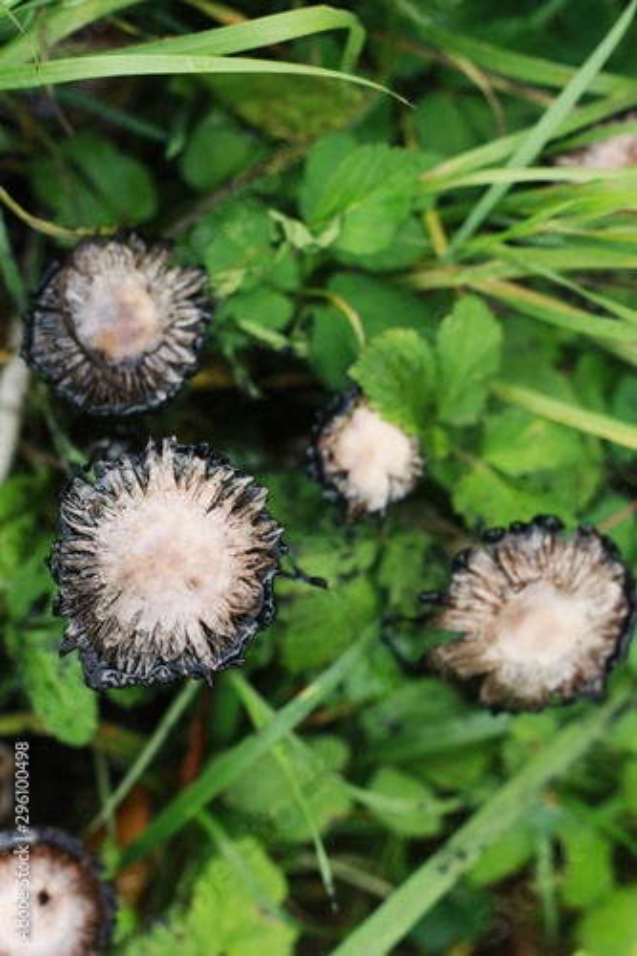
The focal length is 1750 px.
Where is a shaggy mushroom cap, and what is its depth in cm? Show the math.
Position in the image: (163, 566)
Edges: (104, 689), (213, 454)
Span in the image = √((213 − 104)² + (689 − 454)²) = 259 px
True span ≈ 5.2 cm
Distance from the camera = focal length × true span / span in the image = 1750 × 5.2 / 259 = 35.1 cm
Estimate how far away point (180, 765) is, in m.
0.471
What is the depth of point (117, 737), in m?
0.460
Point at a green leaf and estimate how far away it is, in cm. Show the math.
Position in the image: (467, 360)
Edges: (458, 423), (475, 299)
Span in the image = √((475 − 458)² + (423 − 299)²) = 125 px
True span ≈ 2.9 cm
Distance from the camera = focal length × true span / span in the image = 1750 × 2.9 / 125 = 40.6 cm
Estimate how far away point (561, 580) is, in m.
0.387
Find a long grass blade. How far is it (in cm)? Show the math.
Position in the image: (245, 754)
Edges: (121, 865), (375, 635)
Span in the image = √((375 − 121)² + (865 − 635)²) = 343 px
True span ≈ 8.3 cm
Distance from the camera = focal length × true span / span in the image = 1750 × 8.3 / 343 = 42.3 cm
